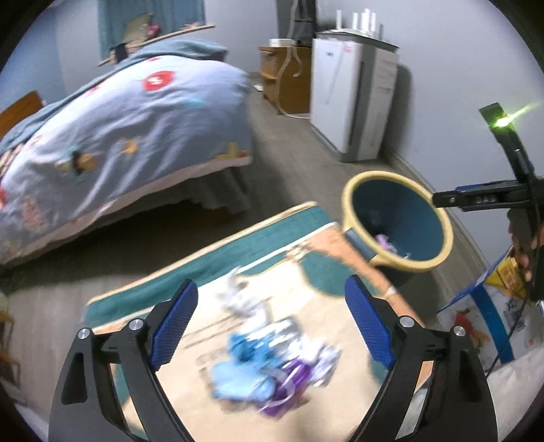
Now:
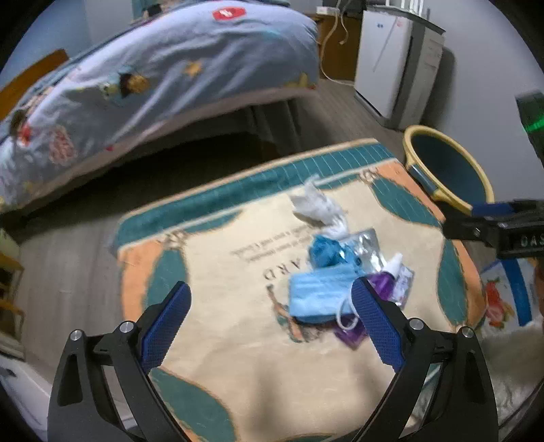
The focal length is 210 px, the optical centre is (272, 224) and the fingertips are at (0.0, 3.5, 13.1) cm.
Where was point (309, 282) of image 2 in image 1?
[226, 372]
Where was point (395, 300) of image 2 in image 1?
[315, 381]
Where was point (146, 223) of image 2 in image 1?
[104, 312]
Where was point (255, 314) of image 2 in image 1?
[192, 390]
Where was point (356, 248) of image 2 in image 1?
[273, 338]
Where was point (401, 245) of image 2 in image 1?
[327, 325]
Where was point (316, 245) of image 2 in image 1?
[229, 343]
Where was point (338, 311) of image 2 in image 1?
[256, 392]
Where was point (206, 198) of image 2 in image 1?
[148, 290]
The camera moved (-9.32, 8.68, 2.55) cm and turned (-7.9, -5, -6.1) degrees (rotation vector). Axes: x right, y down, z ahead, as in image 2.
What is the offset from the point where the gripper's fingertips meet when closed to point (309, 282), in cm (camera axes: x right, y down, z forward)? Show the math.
Match in image 1: (226, 372)
Lens distortion: too large to triangulate
Depth ≈ 20.7 cm
Right of the camera ≈ 3.9 cm
Down from the camera ≈ 5.9 cm
Offset = (right, down, depth) - fingertips = (3.9, 5.9, 20.7) - (0.0, 3.5, 13.1) = (3.9, 2.4, 7.6) cm
Between the fingers? no
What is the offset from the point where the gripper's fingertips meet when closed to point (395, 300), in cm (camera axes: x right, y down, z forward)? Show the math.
Match in image 1: (315, 381)
Lens distortion: too large to triangulate
Depth ≈ 20.7 cm
Right of the camera ≈ 14.7 cm
Down from the camera ≈ 9.0 cm
Offset = (right, down, depth) - fingertips = (14.7, 9.0, 20.7) - (0.0, 3.5, 13.1) = (14.7, 5.5, 7.6) cm
Between the fingers? no
